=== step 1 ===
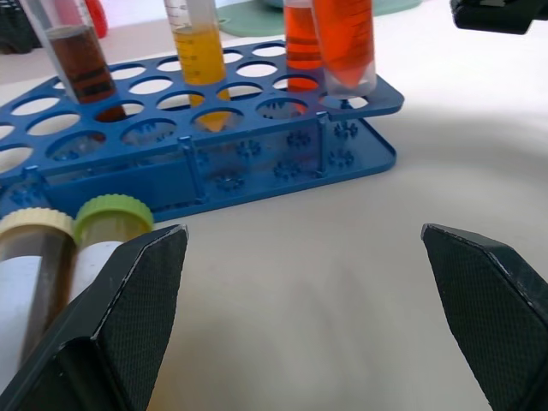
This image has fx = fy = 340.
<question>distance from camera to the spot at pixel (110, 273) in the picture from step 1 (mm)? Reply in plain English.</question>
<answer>Looks like 67 mm.</answer>
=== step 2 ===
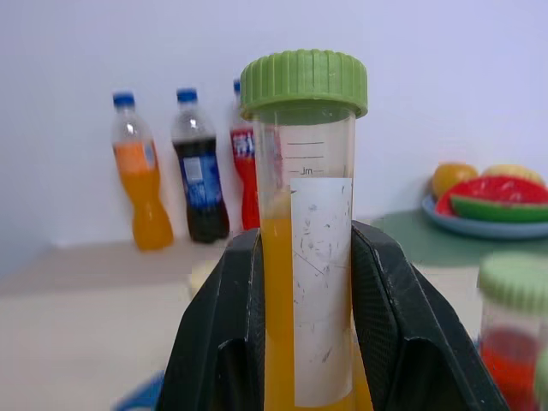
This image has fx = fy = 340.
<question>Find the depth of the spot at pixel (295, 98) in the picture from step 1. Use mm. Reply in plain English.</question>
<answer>That's 196 mm.</answer>
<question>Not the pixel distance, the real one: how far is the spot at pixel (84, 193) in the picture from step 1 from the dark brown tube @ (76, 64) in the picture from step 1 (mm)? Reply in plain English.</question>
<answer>Around 83 mm.</answer>
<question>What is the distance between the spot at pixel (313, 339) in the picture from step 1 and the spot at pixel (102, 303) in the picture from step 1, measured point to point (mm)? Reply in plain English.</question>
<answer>approx 89 mm</answer>
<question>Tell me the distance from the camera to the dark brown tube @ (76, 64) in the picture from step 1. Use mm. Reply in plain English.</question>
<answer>195 mm from the camera.</answer>
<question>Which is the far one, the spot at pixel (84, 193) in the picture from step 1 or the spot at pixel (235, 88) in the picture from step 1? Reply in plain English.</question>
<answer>The spot at pixel (235, 88) in the picture from step 1 sits farther back.</answer>
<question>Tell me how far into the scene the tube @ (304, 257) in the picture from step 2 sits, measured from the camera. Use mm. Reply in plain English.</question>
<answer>84 mm from the camera.</answer>
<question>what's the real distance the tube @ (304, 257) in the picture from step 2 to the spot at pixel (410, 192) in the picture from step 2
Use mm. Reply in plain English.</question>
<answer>About 557 mm apart.</answer>
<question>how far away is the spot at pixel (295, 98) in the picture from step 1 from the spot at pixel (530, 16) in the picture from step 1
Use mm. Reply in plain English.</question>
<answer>approx 110 mm</answer>
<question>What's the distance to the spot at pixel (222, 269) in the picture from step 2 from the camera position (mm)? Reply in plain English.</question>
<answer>Somewhere near 76 mm.</answer>
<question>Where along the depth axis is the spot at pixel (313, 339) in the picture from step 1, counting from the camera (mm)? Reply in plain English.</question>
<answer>129 mm, roughly.</answer>
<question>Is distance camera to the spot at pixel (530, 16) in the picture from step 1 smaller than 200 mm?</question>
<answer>yes</answer>
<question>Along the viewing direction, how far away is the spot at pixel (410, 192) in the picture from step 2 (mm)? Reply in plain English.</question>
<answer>It's roughly 590 mm from the lens.</answer>
